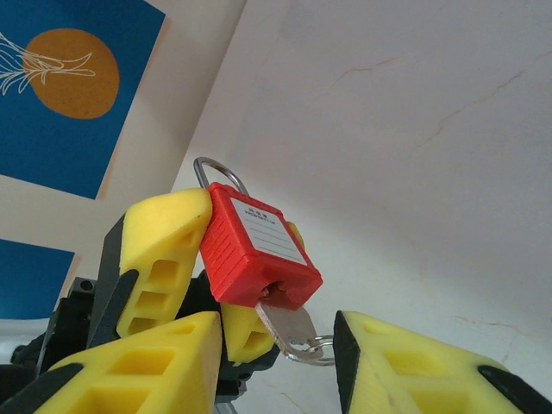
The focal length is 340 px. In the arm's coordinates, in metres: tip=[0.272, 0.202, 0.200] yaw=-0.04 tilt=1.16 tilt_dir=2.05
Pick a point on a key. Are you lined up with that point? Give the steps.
Key: pixel (289, 326)
Where the gripper would land if it went straight down: (508, 353)
Offset right in the picture: about -0.013 m
Offset up in the picture: about 0.002 m
Picture right, in the arm's axes = (cos(yaw), sin(yaw)) = (cos(-0.04), sin(-0.04)) = (0.999, -0.040)
Picture up, in the arm's axes = (-sin(yaw), cos(yaw)) = (0.040, 0.999)
Move = offset right * picture right + offset up * picture up = -0.013 * (0.999, -0.040) + 0.002 * (0.040, 0.999) = (-0.013, 0.003) m
New position = tip + move = (0.272, 0.202) + (-0.013, 0.003) = (0.259, 0.205) m
Distance to move = sqrt((-0.013)^2 + 0.003^2) = 0.013 m
Lined up (within 0.02 m)? 0.013 < 0.02, so yes
